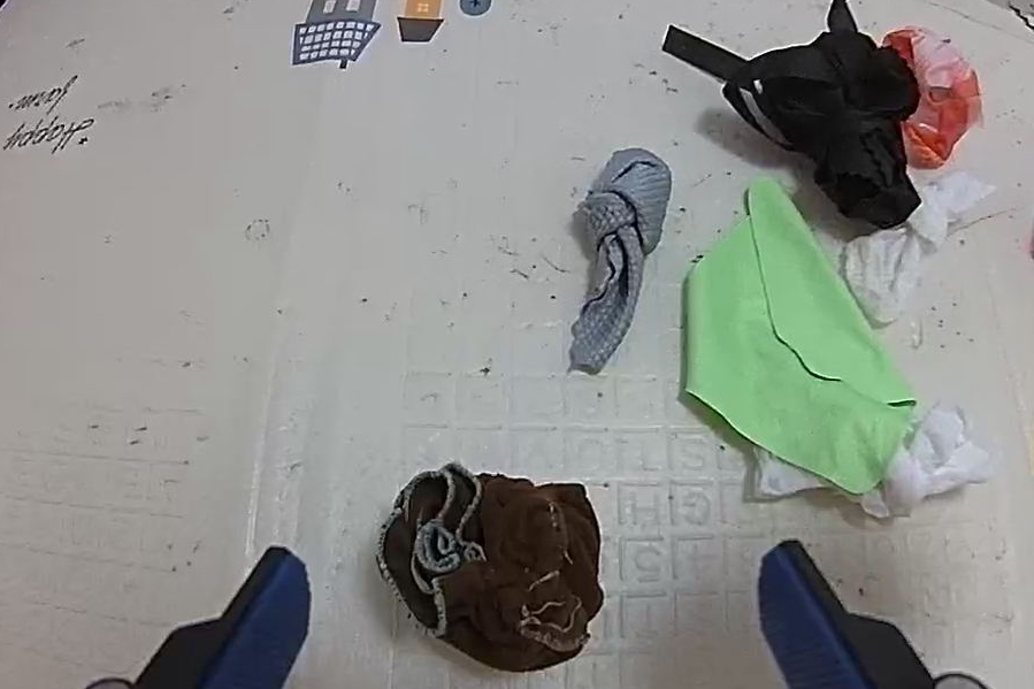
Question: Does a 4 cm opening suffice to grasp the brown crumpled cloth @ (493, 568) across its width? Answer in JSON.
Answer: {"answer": false}

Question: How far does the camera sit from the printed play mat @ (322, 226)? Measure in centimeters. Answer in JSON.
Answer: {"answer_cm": 34.6}

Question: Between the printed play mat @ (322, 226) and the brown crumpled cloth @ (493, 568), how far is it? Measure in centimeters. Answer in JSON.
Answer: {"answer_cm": 20.6}

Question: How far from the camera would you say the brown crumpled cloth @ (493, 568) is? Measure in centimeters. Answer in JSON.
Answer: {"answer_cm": 22.7}

